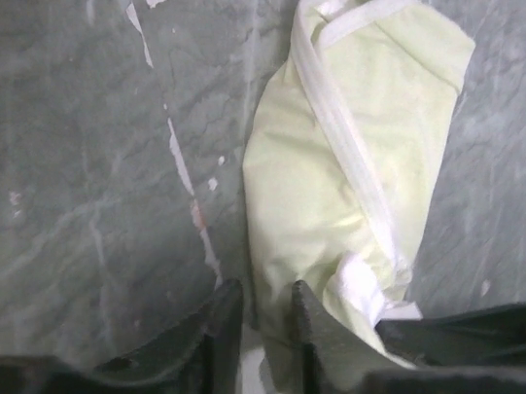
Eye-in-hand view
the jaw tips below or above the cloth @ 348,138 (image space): below
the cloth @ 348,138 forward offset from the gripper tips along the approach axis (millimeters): 46
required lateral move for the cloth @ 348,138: right
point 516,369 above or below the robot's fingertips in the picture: below
